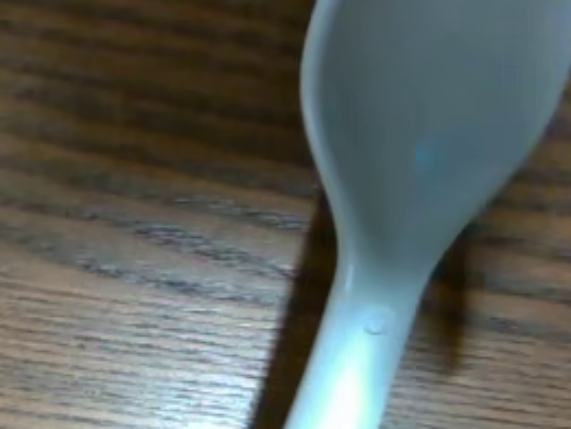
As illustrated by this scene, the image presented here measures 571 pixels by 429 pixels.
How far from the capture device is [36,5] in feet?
0.29

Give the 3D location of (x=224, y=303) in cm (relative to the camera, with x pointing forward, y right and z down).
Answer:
(10.7, -0.9, 1.3)

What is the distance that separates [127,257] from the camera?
4.02 inches

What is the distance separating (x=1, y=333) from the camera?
10.1cm

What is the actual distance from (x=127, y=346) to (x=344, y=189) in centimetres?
4.0

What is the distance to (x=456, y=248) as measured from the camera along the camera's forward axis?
4.43 inches

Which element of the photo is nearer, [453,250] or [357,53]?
[357,53]

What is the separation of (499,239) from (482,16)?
35mm

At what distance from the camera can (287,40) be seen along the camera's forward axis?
0.10 metres

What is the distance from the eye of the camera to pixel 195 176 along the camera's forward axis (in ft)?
0.33

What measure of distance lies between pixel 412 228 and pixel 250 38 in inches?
1.29

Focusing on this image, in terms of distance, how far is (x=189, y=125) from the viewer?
0.10 m

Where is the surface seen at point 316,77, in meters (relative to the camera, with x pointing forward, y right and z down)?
(0.092, 0.003, -0.017)

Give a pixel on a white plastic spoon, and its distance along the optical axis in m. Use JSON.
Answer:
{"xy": [423, 141], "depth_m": 0.096}

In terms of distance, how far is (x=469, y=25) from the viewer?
0.09 m
